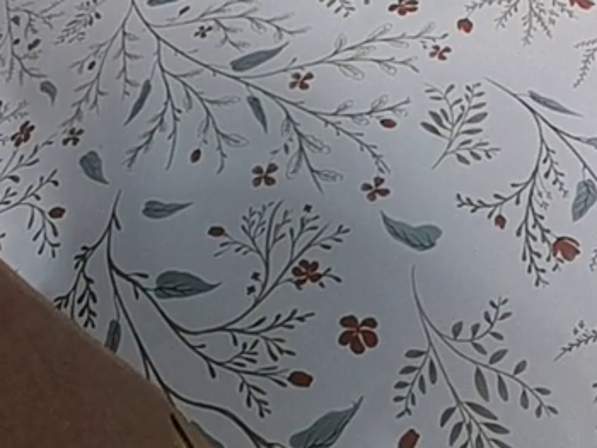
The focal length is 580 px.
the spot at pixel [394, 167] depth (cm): 26.4
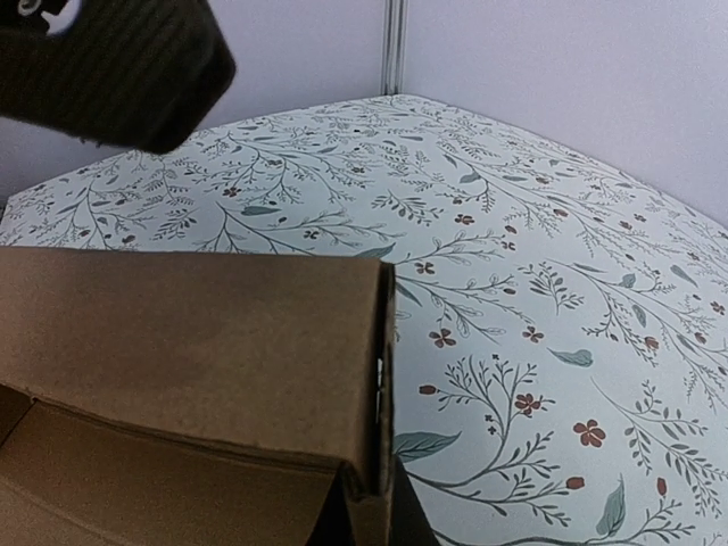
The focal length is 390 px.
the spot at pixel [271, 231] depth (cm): 28.5
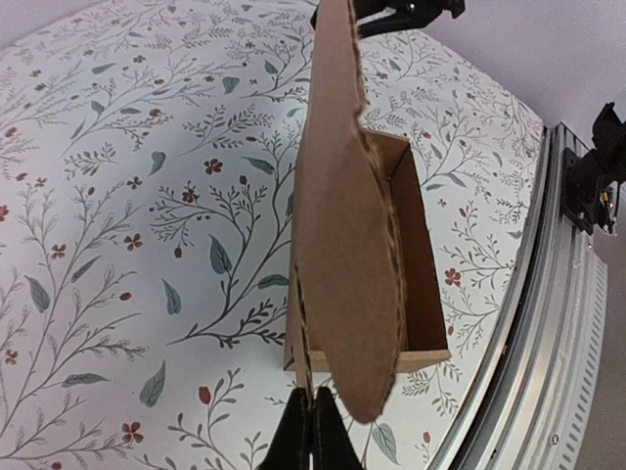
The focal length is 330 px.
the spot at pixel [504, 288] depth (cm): 28.1
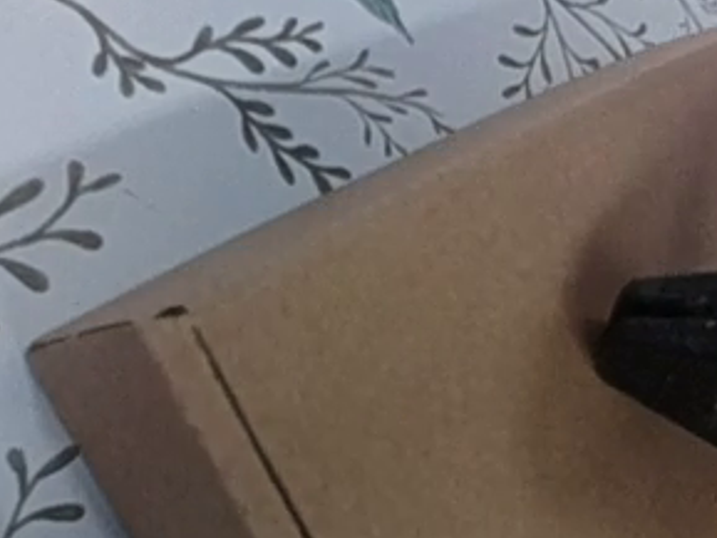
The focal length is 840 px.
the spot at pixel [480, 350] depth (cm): 10.2
